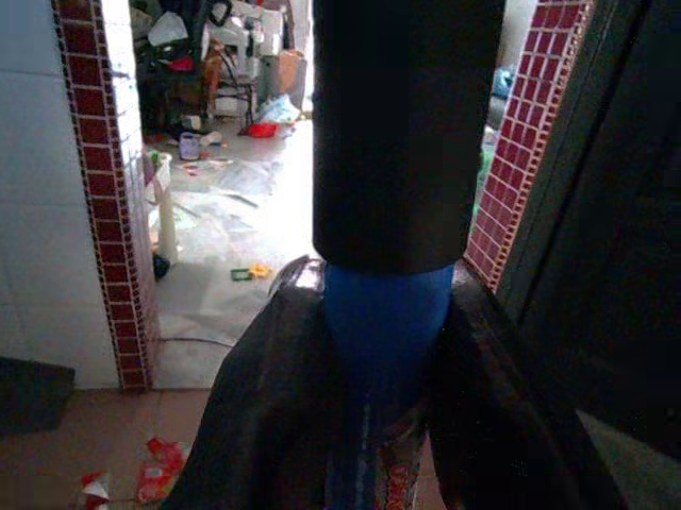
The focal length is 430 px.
- Tell me the distance from the camera to the spot at (79,464). Give it in centimetres.
- I'd estimate 90.7 centimetres.
- Tell me the distance from the camera to the spot at (152,356). Give it in centimetres.
- I'd estimate 110.5 centimetres.
- Tell me the distance from the camera to the spot at (15,270). Give it in centimetres.
- I'd estimate 89.7 centimetres.
- Tell me the distance from the camera to the spot at (118,361). Give it in centimetres.
- I'd estimate 103.1 centimetres.
- Tell me the distance from the camera to the spot at (527,281). Give it in centimetres.
- I'd estimate 116.4 centimetres.
